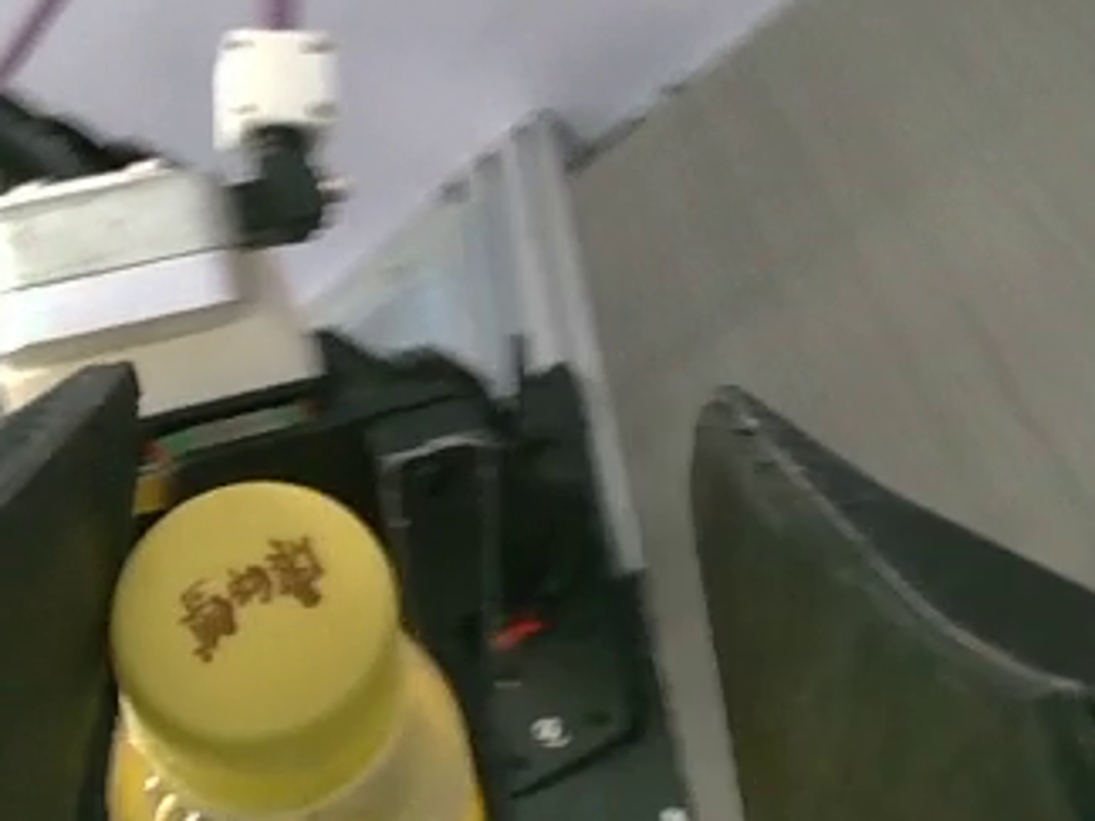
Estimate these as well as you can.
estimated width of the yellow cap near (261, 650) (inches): 1.0
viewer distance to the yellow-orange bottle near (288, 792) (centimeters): 12.2
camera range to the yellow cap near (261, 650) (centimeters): 12.1
